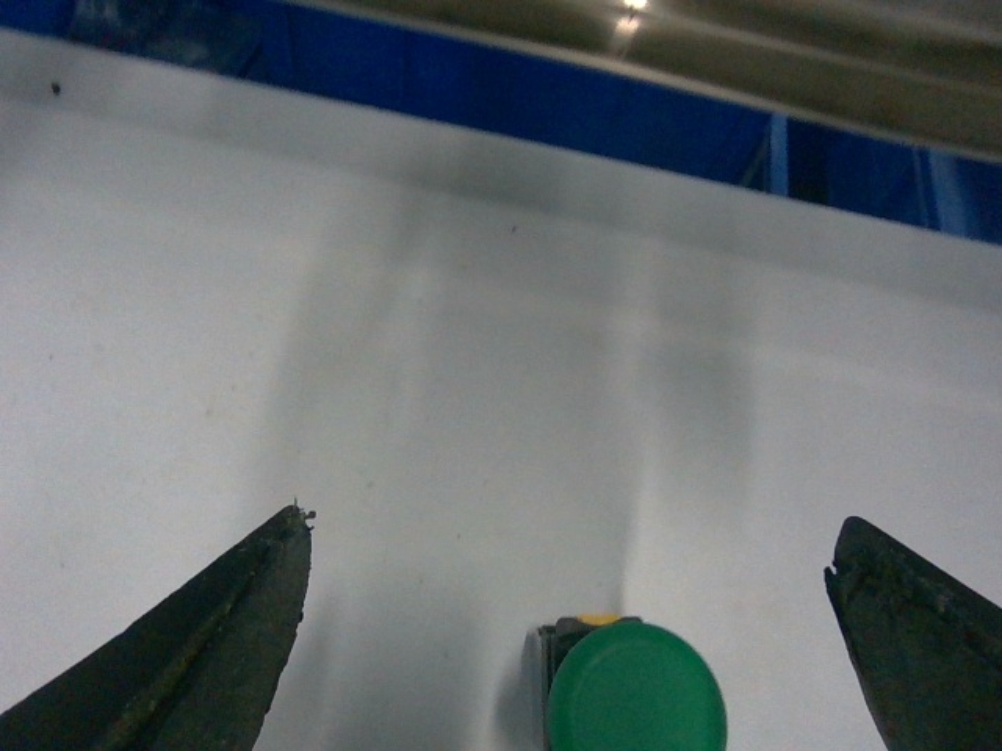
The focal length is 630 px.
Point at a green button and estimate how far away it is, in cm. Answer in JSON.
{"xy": [634, 689], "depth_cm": 11.5}
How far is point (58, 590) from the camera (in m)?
0.198
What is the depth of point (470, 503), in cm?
22.3
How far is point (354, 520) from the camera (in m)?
0.216
